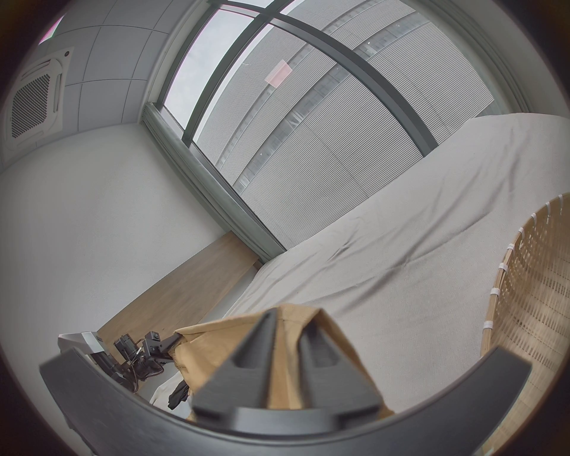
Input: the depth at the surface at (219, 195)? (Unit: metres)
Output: 1.286 m from the camera.
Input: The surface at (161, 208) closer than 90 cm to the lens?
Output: No
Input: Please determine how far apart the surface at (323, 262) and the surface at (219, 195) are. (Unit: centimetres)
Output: ~108.9 cm
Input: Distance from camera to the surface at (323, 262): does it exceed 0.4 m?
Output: Yes
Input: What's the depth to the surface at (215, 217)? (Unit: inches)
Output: It's roughly 56.9 in from the lens.
